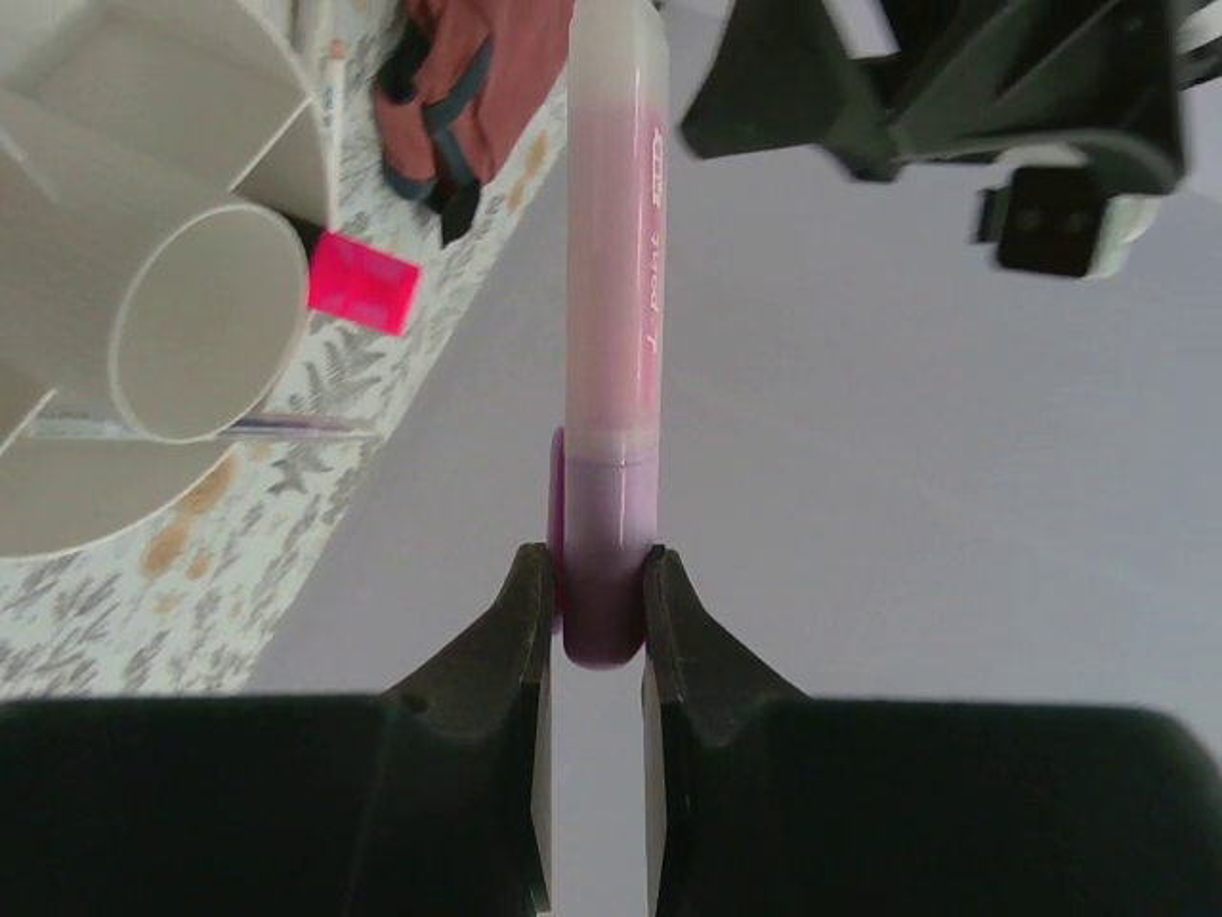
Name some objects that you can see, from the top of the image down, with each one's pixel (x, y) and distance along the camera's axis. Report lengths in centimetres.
- red and gray bag: [463, 81]; 38.8 cm
- white cup: [163, 304]; 19.9 cm

